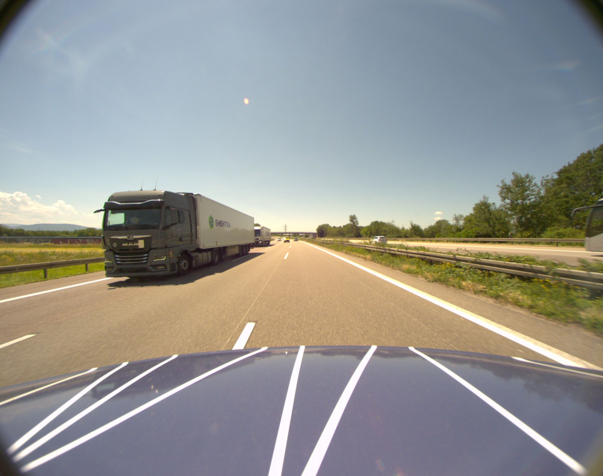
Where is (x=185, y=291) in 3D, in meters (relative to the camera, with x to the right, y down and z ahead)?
(-3.97, 1.71, 7.16)

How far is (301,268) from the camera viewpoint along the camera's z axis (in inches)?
445

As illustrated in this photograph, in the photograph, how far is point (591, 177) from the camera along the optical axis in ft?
119

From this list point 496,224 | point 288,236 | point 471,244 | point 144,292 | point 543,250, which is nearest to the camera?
point 144,292

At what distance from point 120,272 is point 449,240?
4197 centimetres

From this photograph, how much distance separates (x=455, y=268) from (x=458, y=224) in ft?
147

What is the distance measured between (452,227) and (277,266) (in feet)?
150

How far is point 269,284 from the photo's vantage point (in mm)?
7588

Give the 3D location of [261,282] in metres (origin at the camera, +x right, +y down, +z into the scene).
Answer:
(-1.54, 1.60, 7.96)

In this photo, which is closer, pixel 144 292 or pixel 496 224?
pixel 144 292

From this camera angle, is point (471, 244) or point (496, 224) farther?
point (496, 224)

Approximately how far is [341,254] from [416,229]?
1659 inches

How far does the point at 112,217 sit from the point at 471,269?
13.0 m

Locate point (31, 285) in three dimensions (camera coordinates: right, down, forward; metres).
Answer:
(-11.60, 1.93, 9.04)

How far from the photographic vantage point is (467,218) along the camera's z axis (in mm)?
39852

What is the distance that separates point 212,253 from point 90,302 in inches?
261

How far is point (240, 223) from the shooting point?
60.5 ft

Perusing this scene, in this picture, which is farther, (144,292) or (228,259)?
(228,259)

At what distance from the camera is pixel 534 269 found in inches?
198

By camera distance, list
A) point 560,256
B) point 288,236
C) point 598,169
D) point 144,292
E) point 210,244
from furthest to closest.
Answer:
point 288,236, point 598,169, point 560,256, point 210,244, point 144,292

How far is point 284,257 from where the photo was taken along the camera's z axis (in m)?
17.4

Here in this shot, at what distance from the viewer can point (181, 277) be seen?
942 cm

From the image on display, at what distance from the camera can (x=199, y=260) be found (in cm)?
1089
